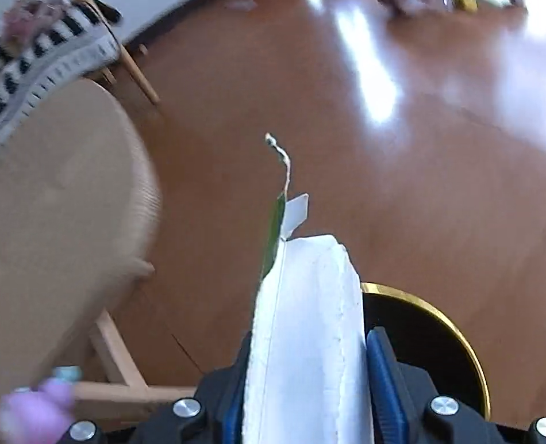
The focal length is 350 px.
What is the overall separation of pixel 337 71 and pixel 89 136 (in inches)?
33.35

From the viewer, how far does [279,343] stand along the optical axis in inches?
3.87

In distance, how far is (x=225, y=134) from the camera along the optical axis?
97.4 centimetres

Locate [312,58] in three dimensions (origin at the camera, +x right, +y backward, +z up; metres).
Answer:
(0.115, -1.058, 0.536)

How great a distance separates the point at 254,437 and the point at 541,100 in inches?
38.72

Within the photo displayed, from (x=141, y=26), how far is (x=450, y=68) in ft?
5.412

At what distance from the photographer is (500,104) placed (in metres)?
0.707

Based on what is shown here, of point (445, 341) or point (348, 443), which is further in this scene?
point (445, 341)

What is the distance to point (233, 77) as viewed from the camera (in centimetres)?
115.1

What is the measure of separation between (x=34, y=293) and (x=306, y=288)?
211mm

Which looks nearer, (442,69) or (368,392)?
(368,392)

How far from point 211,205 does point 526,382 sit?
75.0cm

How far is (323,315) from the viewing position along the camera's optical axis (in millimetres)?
102

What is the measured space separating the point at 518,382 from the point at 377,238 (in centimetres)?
36.2

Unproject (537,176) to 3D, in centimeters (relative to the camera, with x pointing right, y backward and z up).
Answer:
(53.9, -57.4, 11.0)

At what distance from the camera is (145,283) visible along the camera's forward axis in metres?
0.786

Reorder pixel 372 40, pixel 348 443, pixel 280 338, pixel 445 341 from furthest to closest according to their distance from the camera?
pixel 372 40 > pixel 445 341 > pixel 280 338 > pixel 348 443

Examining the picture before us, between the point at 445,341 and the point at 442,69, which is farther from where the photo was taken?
the point at 442,69

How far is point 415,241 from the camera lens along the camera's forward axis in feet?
1.980

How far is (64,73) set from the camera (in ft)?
2.956

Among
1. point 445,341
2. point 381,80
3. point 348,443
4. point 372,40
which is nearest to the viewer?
point 348,443

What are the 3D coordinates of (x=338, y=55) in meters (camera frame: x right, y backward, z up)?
(0.194, -1.021, 0.535)

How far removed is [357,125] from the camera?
2.677ft
